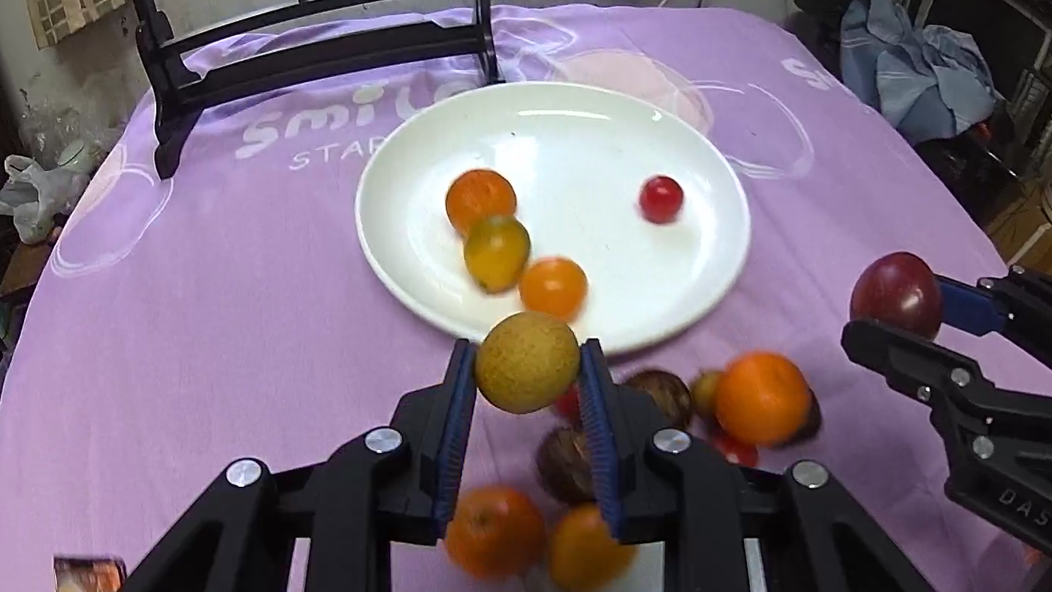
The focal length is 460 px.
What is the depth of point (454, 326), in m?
0.216
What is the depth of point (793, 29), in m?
1.123
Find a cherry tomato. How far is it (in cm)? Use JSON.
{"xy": [659, 195], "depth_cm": 29.1}
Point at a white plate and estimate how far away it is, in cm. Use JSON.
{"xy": [575, 150], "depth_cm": 35.9}
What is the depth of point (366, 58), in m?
0.410
